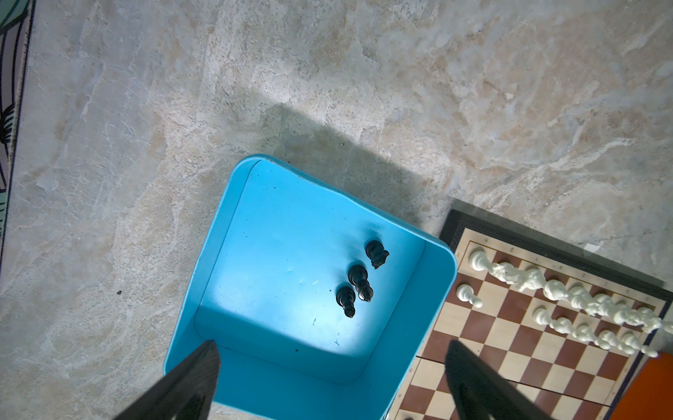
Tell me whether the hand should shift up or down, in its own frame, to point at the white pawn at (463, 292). Down.
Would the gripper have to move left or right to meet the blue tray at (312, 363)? Left.
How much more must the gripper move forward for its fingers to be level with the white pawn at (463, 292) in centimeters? 11.2 cm.
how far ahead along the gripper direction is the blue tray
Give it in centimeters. 9.8 cm.
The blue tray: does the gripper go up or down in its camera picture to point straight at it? Down.
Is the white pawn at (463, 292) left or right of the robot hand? Right.
